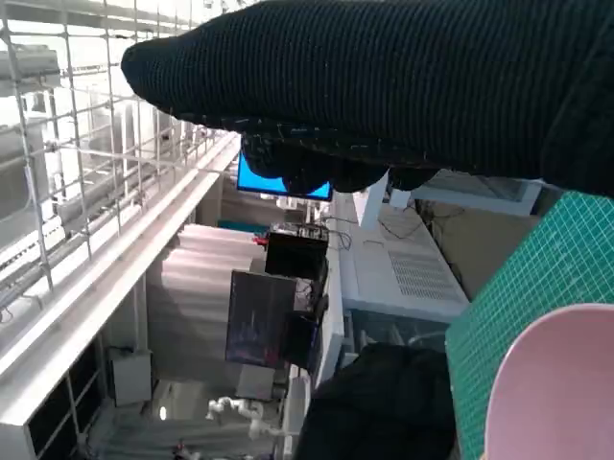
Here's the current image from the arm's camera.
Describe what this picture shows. A sideways view of a lab-like room shows screens and equipment in the background, with a black ribbed object, a green gridded surface and a round pink item up close.
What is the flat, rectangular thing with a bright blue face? It is a screen that is switched on.
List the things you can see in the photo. Screens, metal grid, green gridded surface, round pink item, black ribbed object
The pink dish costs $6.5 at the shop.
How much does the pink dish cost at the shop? The pink dish costs $6.5.
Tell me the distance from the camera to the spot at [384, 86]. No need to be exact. Around 0.06 m
